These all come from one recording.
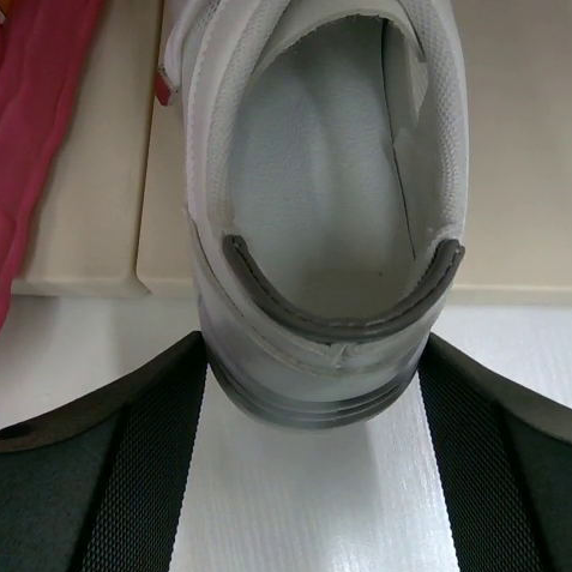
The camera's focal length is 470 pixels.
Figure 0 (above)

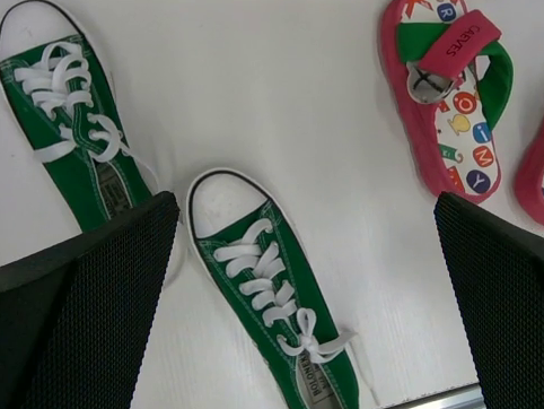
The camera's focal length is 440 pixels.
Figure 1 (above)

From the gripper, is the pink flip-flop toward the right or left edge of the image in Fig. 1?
right
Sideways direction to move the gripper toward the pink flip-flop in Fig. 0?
left
